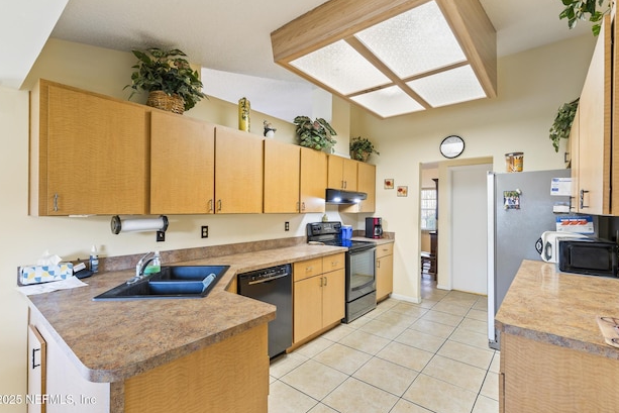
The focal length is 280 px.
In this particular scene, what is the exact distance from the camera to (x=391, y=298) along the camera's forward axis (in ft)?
14.4

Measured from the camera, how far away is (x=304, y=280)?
2.83 m

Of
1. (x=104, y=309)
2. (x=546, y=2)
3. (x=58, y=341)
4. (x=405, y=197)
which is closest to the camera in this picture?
(x=58, y=341)

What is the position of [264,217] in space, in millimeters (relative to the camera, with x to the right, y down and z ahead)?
(-519, 126, 3257)

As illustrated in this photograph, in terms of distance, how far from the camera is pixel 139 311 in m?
1.34

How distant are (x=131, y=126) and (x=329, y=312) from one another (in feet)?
8.40

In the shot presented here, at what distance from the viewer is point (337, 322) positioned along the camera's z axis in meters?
3.36

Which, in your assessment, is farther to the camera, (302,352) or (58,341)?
(302,352)

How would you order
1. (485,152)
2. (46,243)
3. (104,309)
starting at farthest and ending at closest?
(485,152) → (46,243) → (104,309)

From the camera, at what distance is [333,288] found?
3.21 m

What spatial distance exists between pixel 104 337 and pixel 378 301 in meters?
3.64

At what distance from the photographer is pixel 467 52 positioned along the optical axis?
2.05 meters

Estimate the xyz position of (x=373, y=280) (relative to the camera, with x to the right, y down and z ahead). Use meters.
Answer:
(0.86, 1.00, 3.87)

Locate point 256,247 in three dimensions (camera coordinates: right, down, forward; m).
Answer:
(-0.58, 0.46, 3.14)

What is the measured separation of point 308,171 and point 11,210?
8.17 feet

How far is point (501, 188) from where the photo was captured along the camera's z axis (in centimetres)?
284

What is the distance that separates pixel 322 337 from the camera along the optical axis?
10.1 ft

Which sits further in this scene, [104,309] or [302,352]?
[302,352]

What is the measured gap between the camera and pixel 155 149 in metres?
2.06

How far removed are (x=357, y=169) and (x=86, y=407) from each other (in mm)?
3768

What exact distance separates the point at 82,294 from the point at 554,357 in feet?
7.36

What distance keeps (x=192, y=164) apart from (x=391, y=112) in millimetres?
2316

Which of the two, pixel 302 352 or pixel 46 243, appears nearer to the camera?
pixel 46 243
